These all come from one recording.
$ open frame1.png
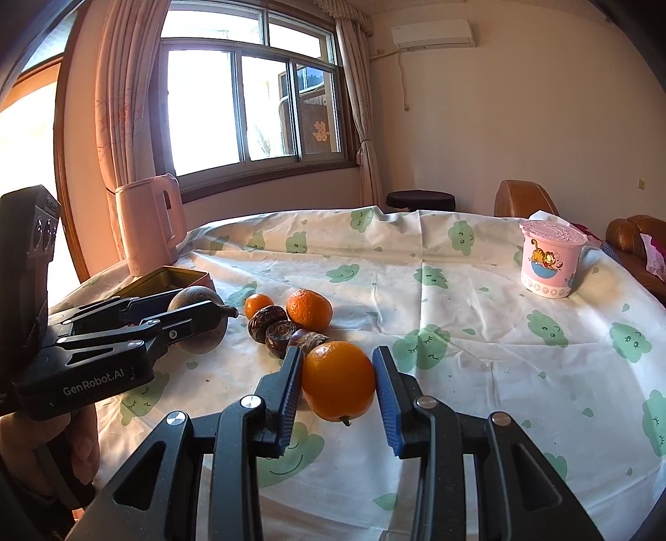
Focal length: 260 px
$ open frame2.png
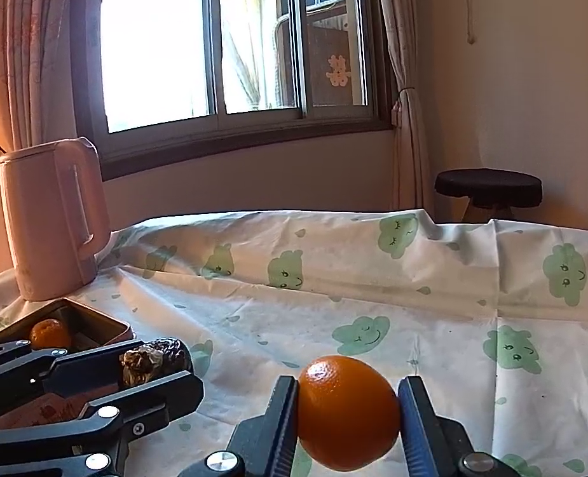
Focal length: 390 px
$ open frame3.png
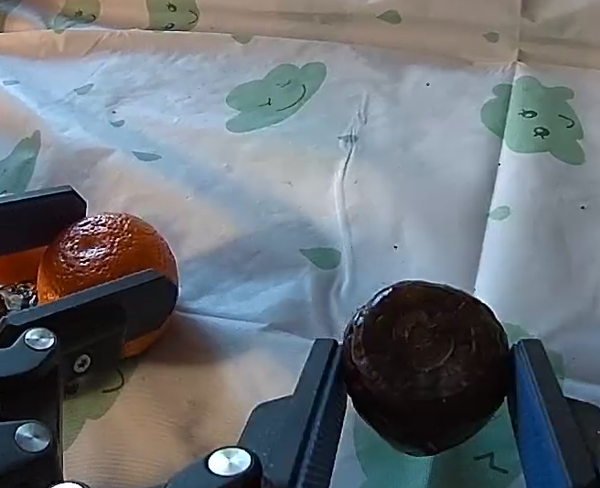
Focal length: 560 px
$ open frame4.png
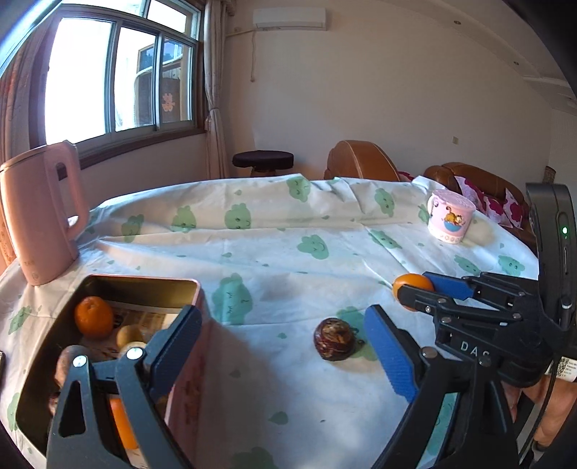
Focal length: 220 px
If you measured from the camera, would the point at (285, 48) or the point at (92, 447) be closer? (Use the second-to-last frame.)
the point at (92, 447)
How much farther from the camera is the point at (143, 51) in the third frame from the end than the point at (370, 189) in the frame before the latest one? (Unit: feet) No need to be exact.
4 ft
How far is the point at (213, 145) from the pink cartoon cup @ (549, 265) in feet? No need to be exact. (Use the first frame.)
around 5 ft
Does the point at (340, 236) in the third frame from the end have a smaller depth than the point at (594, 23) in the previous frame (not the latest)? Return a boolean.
false
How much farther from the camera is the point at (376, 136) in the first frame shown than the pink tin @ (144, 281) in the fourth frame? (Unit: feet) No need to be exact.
7 ft
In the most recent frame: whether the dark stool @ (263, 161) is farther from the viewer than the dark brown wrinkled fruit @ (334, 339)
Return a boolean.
true
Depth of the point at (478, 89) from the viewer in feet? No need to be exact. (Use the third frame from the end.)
around 7 ft
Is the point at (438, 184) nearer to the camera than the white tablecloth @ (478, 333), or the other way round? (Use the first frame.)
the white tablecloth @ (478, 333)
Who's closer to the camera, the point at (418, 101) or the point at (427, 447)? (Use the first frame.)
the point at (427, 447)
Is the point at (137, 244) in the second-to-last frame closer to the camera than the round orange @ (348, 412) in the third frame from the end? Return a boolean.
false
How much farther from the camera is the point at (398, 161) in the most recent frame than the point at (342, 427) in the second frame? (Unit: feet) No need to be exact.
7 ft
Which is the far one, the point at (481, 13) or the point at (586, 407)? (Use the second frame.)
the point at (481, 13)
